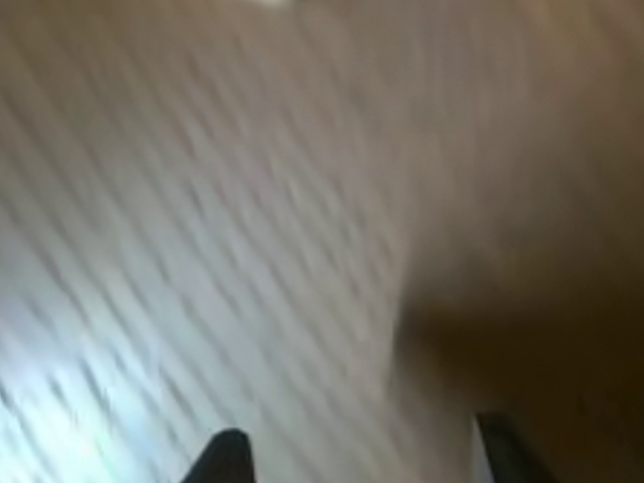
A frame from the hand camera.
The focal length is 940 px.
how about the spot at (613, 117), is it farther than 5 centimetres from the camera
Yes or no?
Answer:
Yes
What's the length of the vector from the spot at (428, 360) to the spot at (573, 143) (cm)? Leave out the unit.
Answer:
3.4
What depth would a depth sensor at the camera report for the spot at (573, 143) (cm)? Leave out the unit.
Answer:
12.1
From this vantage point, how far off is the spot at (622, 18) (cm)? Leave out the unit.
Answer:
11.8
How far is the spot at (622, 18) from the spot at (376, 420) (cm)? Leave out the unit.
Answer:
6.2
So how far away from us is the spot at (376, 420) in this picture (cm)? Leave out the unit.
Answer:
12.7
What's the z-distance of the spot at (610, 160) from the camera (cm)? Leave out the unit.
Answer:
12.0
How far would I have to move to get from the spot at (319, 114) to the spot at (610, 160) in a straight line (cm)? Leave out the unit.
Answer:
3.9
